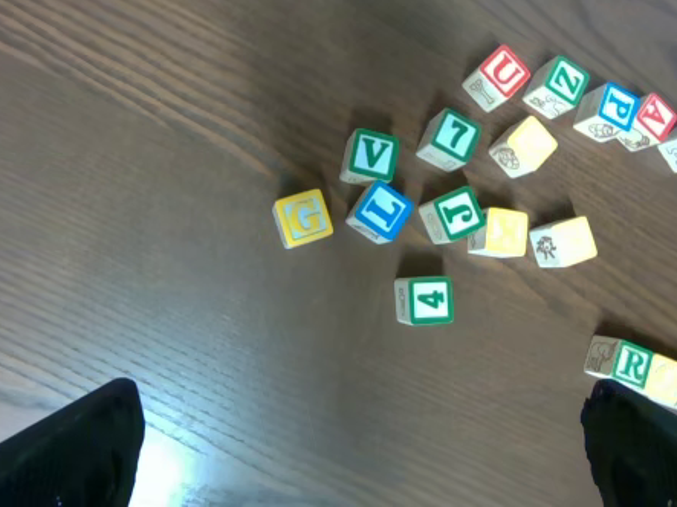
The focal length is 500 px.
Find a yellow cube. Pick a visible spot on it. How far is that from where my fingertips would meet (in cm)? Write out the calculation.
Where the fingertips would meet: at (354, 408), depth ≈ 9.5 cm
Yellow cube: at (497, 240), depth ≈ 33.9 cm
Forward = object depth − fingertip depth = 33.9 − 9.5 = 24.4 cm
Right of the fingertips ≈ 9.5 cm
Down from the fingertips ≈ -2.8 cm
Distance = √(forward² + right² + down²) = √(24.4² + 9.5² + (-2.8)²) = 26.3 cm
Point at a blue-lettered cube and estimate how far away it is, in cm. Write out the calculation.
Location: (608, 104)
Edge pixels: (594, 139), (619, 87)
Span in pixels = √((619 − 594)² + (139 − 87)²) = 58 px
Physical span ≈ 4.2 cm
Distance = focal length × physical span ÷ span in pixels = 500 × 4.2 ÷ 58 = 36.2 cm
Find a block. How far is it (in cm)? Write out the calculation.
Location: (300, 209)
Edge pixels: (276, 226), (326, 211)
Span in pixels = √((326 − 276)² + (226 − 211)²) = 52 px
Physical span ≈ 3.2 cm
Distance = focal length × physical span ÷ span in pixels = 500 × 3.2 ÷ 52 = 30.8 cm
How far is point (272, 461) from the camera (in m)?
0.323
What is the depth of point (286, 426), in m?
0.326
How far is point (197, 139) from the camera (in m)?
0.330
